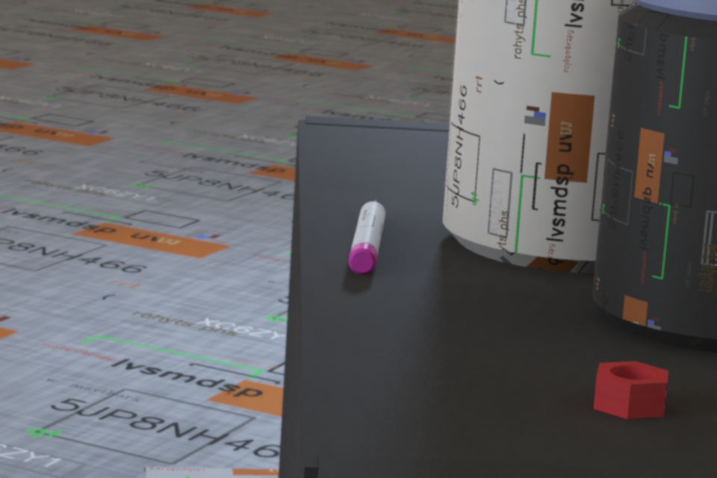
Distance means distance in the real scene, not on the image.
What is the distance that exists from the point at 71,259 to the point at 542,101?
96.8cm

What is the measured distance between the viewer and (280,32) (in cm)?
282.7

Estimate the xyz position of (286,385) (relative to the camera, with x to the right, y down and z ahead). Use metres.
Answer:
(-0.031, 0.063, 0.898)

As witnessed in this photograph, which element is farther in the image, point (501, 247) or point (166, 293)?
point (166, 293)

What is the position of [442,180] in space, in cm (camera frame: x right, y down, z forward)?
(3.4, -2.4, 85.8)

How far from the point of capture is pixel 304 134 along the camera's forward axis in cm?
93.3

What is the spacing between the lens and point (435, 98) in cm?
241.6

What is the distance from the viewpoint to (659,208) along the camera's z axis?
0.64 meters

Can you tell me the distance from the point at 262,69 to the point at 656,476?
203.0 cm

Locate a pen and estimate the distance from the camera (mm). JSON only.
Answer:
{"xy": [367, 238], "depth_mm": 718}

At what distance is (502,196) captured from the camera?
723mm

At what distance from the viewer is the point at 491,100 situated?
2.363 feet

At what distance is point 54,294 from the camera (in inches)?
60.42

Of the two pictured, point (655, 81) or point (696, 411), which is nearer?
point (696, 411)

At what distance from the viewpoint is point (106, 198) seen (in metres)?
1.84

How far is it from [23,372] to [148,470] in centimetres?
24.7

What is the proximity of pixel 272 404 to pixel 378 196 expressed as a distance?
1.706 feet

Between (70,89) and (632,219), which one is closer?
(632,219)
